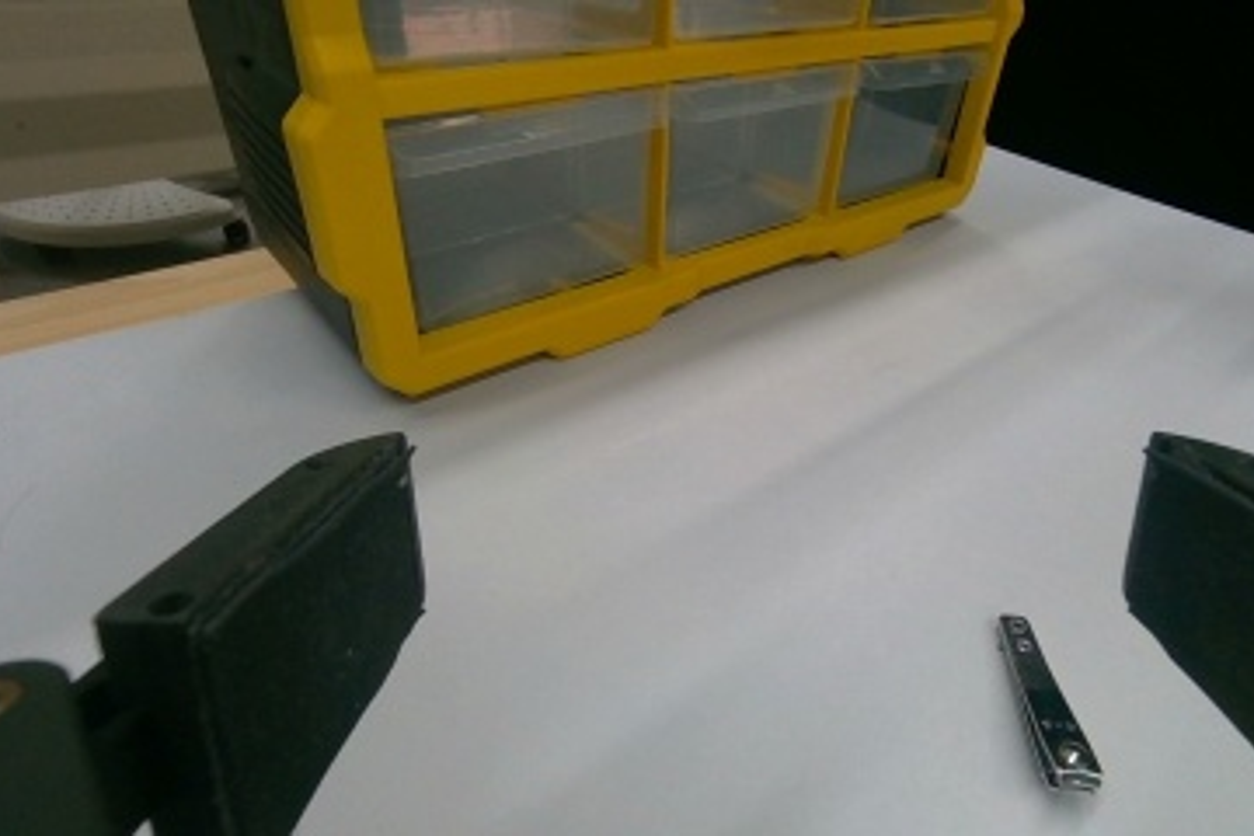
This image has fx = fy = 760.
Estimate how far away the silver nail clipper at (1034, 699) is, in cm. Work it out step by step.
Real size ≈ 5.0 cm
Opposite edges: (999, 629), (1079, 787)
Size in pixels = √((1079 - 999)² + (787 - 629)²) = 177 px
Distance = focal length · real size / size in pixels = 760 · 5.0 / 177 = 21.5 cm
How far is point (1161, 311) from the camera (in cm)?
41.8
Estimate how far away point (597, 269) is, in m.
0.337
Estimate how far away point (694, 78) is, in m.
0.310
